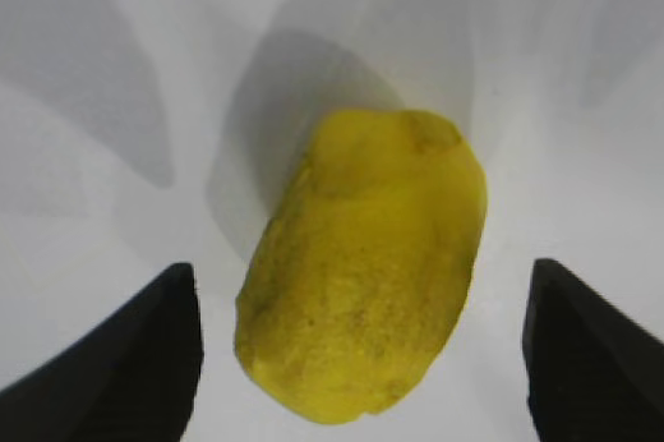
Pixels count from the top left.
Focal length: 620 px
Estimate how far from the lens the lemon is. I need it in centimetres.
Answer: 11.5
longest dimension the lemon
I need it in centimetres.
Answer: 6.8
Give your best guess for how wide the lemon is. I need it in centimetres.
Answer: 4.4
